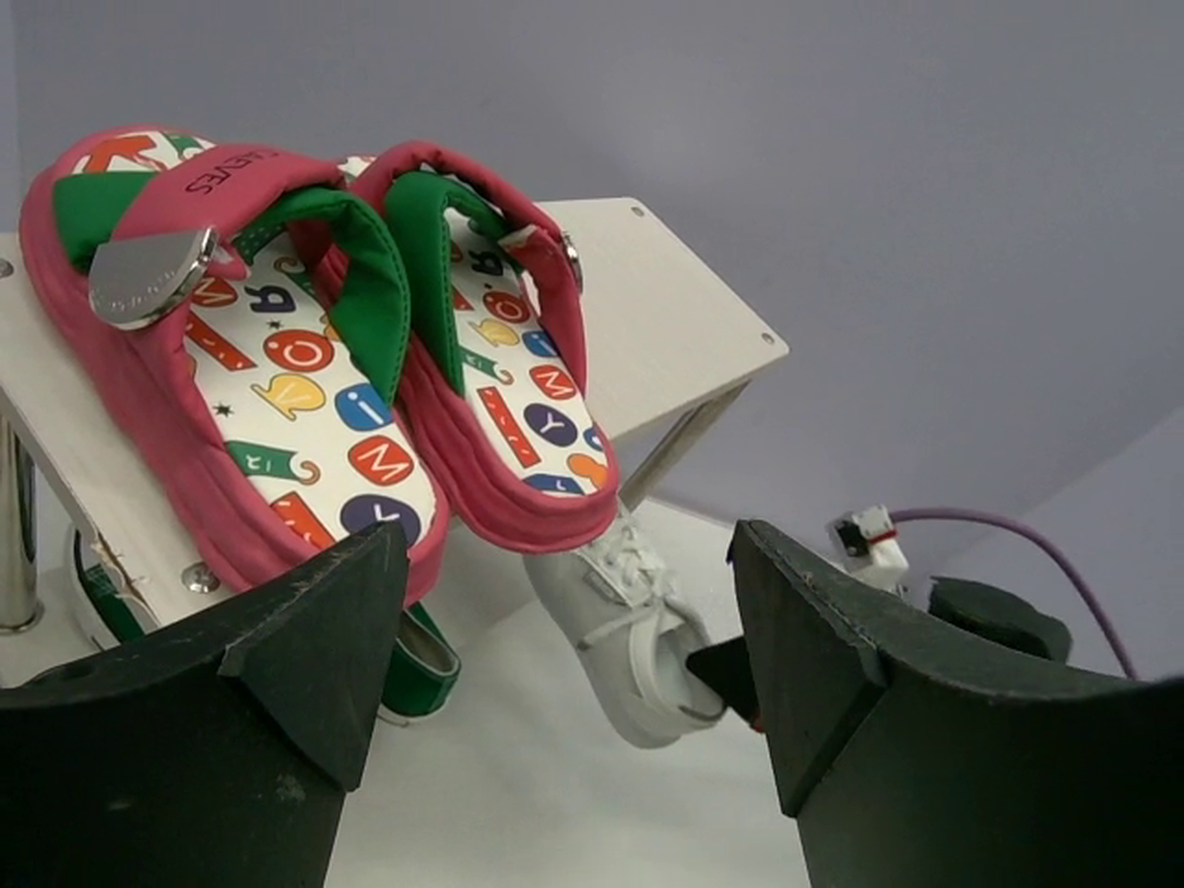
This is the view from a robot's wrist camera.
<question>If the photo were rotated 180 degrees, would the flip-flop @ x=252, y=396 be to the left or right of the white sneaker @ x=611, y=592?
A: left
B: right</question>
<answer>B</answer>
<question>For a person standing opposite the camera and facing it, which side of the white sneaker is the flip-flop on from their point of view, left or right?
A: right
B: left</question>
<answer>A</answer>
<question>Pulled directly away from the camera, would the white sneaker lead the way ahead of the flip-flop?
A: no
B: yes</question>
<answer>B</answer>
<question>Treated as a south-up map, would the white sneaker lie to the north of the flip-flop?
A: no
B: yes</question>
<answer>B</answer>
